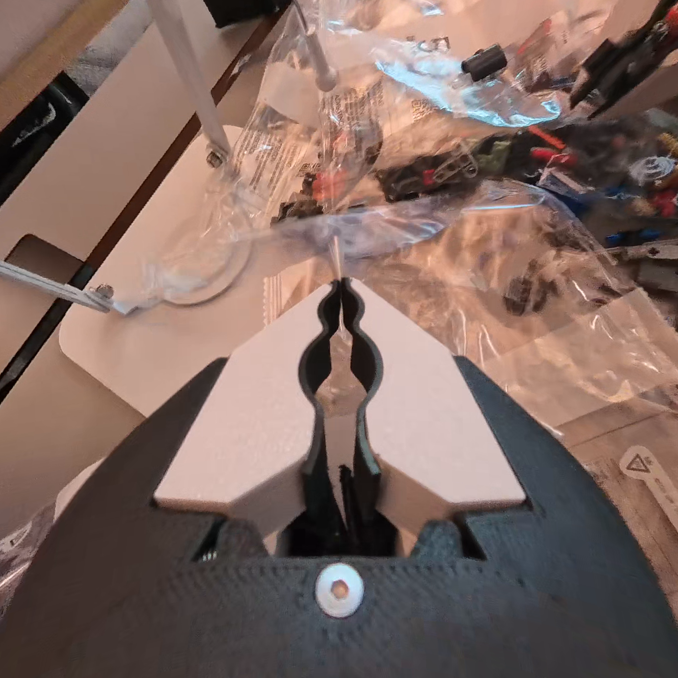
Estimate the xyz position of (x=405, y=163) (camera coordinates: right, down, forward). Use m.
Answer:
(0.039, -0.104, 0.221)

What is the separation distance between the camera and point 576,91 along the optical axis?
0.14m

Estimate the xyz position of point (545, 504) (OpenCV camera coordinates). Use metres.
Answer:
(0.034, 0.027, 0.064)

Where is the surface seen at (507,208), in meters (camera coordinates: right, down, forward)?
(0.096, -0.075, 0.216)

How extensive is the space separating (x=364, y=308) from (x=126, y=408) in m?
0.22

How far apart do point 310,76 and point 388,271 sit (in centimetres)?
17.5

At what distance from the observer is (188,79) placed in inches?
8.34

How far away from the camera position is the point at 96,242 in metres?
0.33

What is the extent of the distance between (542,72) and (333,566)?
27.5cm

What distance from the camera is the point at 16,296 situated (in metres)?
0.33

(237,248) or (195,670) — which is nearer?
(195,670)

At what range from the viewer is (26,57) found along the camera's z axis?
0.13 metres

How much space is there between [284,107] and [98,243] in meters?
0.20

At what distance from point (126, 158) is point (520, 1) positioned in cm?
33.8

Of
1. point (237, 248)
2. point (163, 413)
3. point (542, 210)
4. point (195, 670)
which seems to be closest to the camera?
point (195, 670)

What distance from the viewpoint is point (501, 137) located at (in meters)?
0.21

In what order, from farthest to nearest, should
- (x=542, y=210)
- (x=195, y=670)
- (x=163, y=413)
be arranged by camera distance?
(x=542, y=210) → (x=163, y=413) → (x=195, y=670)

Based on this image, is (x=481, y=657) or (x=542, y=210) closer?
(x=481, y=657)

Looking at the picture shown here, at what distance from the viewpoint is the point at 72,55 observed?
137 mm

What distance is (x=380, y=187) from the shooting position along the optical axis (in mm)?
225

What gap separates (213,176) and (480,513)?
0.30 metres

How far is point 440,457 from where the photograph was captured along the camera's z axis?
0.07 m
